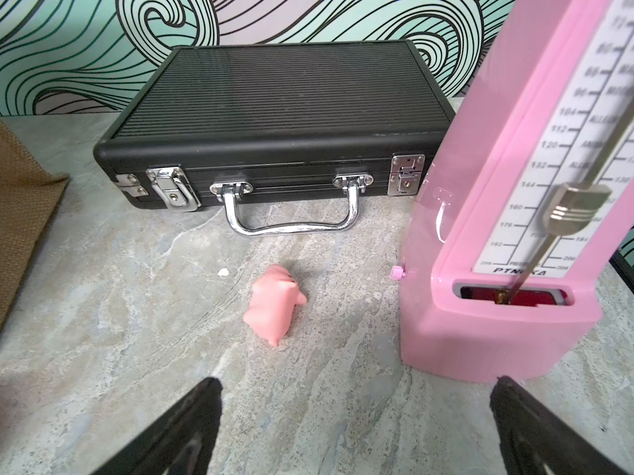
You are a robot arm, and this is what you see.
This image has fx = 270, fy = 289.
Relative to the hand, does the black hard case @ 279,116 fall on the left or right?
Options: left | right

left

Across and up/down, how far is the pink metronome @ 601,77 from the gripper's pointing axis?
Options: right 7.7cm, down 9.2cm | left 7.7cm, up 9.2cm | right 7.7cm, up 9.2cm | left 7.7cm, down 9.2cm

right 7.7cm, up 9.2cm

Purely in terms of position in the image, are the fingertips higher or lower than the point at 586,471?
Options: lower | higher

higher

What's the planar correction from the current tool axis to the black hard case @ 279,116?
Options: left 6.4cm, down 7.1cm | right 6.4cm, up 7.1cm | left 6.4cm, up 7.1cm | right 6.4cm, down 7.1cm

left 6.4cm, up 7.1cm

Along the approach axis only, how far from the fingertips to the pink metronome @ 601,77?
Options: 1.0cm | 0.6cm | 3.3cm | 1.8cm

3.3cm

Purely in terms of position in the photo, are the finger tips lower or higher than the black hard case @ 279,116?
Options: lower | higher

lower

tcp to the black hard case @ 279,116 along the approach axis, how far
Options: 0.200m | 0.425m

0.200m

